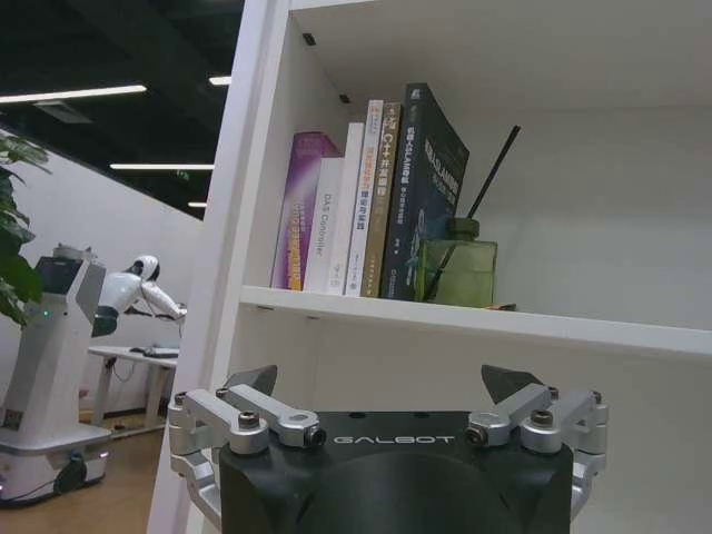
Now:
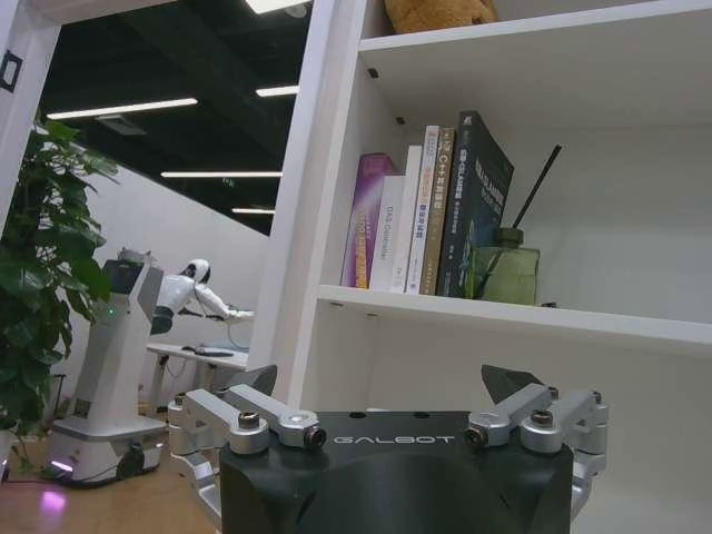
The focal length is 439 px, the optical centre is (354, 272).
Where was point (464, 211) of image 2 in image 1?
[412, 199]
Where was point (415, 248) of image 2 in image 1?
[356, 242]
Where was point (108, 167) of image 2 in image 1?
[36, 154]
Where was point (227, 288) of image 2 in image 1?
[177, 286]
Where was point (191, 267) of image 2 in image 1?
[138, 264]
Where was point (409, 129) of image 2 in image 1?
[355, 108]
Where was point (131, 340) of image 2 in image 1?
[70, 344]
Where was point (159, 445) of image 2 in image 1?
[104, 455]
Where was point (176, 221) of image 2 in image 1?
[123, 216]
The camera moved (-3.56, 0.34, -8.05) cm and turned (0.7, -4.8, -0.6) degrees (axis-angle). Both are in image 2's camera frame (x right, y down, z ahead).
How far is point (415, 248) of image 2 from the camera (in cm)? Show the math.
Same point in image 1: (356, 242)
Lens distortion: small
With the camera's turn undone = (356, 242) rotated by (-0.7, 4.8, 0.6) degrees = (393, 247)
Disparity in x = 393 - 415 = -22 px
Pixels from centre = 393 - 354 = 39 px
Depth = (focal length · move right - pixels from centre · move ahead) / disparity = (439 · (-3.56) - 39 · (-8.05)) / (-22) = (-1562.84 - (-313.95)) / (-22) = -1248.89 / (-22) = 56.8 cm
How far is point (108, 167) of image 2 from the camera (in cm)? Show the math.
Same point in image 1: (36, 154)
Lens distortion: small
With the camera's turn undone = (36, 154) rotated by (-0.7, 4.8, 0.6) degrees = (91, 163)
Disparity in x = 91 - 108 = -17 px
Pixels from centre = 91 - 354 = -263 px
Depth = (focal length · move right - pixels from centre · move ahead) / disparity = (439 · (-3.56) - (-263) · (-8.05)) / (-17) = (-1562.84 - 2117.15) / (-17) = -3679.99 / (-17) = 216.5 cm
